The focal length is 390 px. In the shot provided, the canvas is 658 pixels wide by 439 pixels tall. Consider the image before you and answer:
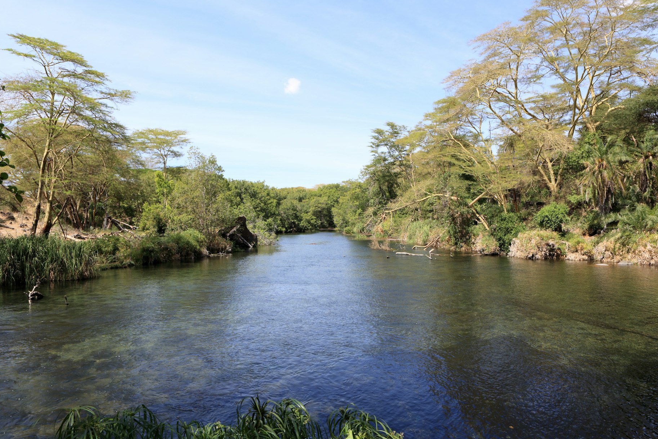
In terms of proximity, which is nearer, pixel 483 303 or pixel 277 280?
pixel 483 303

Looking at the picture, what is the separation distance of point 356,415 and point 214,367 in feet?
12.3

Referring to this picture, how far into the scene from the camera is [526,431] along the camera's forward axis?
5.42 meters

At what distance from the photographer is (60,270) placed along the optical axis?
17.1m

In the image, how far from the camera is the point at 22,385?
23.1 feet

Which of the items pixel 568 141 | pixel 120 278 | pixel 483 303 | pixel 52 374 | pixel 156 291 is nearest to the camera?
pixel 52 374

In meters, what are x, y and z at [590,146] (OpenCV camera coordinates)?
(15.57, -4.36, 23.28)

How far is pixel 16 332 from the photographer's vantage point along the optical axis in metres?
10.0

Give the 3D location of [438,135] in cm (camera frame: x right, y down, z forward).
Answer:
(938, -713, 3349)

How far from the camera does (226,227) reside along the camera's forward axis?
33.1 meters

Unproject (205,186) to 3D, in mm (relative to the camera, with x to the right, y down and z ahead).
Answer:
(-9724, -2592, 31121)

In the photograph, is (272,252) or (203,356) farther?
(272,252)

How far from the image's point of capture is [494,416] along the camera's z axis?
585 cm

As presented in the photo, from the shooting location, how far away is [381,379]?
7.18 meters

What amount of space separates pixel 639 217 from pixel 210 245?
27.5 metres

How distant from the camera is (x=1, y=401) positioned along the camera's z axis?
255 inches

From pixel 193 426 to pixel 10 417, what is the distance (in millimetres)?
2920

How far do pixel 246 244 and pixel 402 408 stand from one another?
31.7 metres

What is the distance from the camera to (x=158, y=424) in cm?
411

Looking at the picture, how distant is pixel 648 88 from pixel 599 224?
309 inches

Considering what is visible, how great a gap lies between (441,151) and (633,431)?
99.9 feet

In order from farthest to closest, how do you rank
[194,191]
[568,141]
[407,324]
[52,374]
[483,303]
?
[194,191] → [568,141] → [483,303] → [407,324] → [52,374]

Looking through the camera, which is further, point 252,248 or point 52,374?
point 252,248
